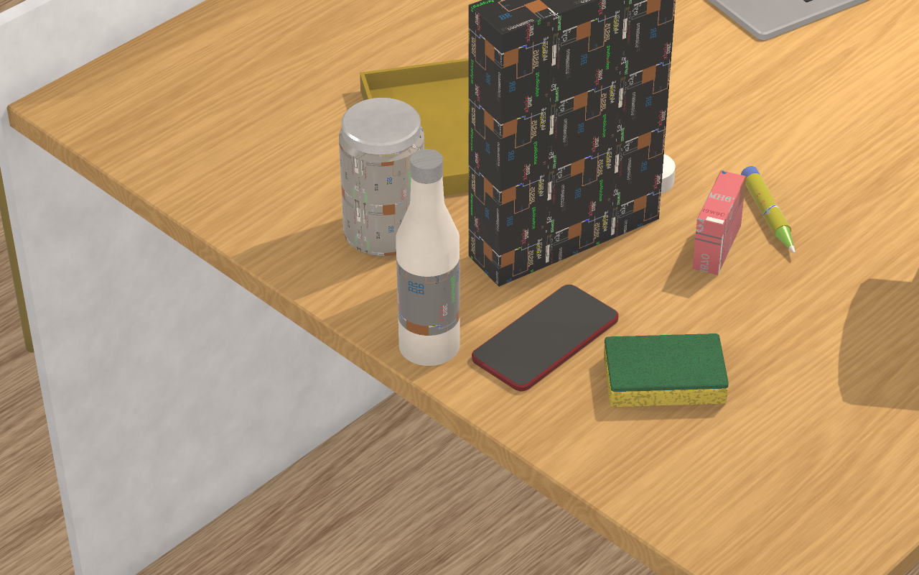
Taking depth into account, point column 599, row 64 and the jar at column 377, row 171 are 0.25 meters apart.
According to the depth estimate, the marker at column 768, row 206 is 2.23 meters from the camera.
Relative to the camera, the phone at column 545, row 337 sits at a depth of 2.09 meters.
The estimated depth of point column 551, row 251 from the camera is 2.17 meters.
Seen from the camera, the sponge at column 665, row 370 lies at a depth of 2.03 meters.
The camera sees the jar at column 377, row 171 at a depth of 2.12 meters.
